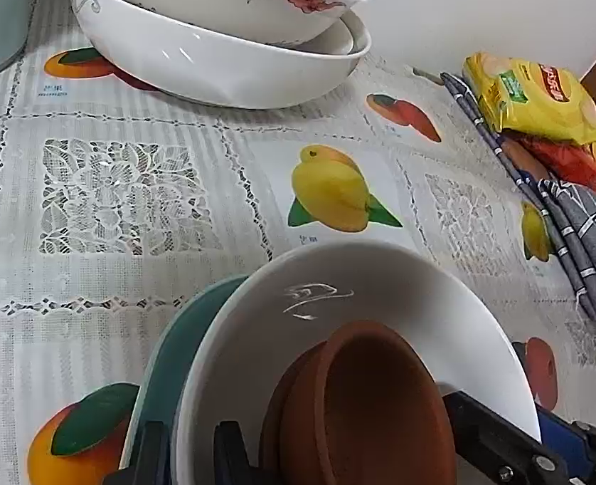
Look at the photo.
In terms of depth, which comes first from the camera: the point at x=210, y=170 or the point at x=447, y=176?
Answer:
the point at x=210, y=170
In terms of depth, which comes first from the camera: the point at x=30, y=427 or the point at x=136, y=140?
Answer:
the point at x=30, y=427
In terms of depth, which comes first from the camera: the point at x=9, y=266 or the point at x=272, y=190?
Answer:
the point at x=9, y=266
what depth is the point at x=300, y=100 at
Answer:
around 25.4 cm
